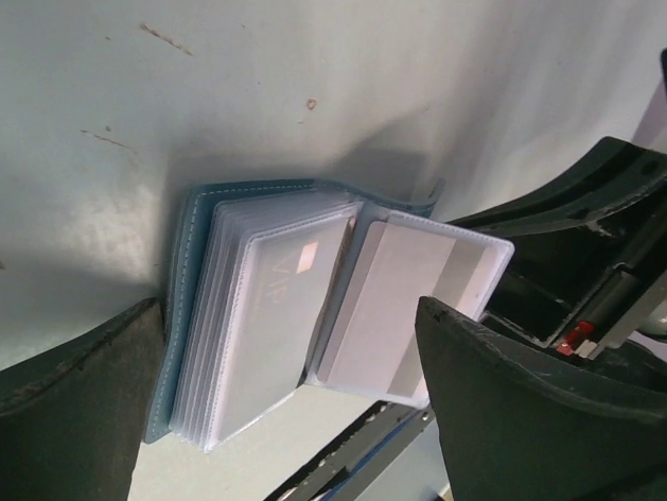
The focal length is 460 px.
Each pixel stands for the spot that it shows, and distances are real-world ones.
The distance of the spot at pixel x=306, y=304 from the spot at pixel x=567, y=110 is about 27.8 cm.
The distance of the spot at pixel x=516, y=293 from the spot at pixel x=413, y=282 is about 7.5 cm.
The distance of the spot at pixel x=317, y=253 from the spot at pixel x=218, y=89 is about 6.4 cm.
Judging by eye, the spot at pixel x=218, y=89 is 12.6 cm from the camera.
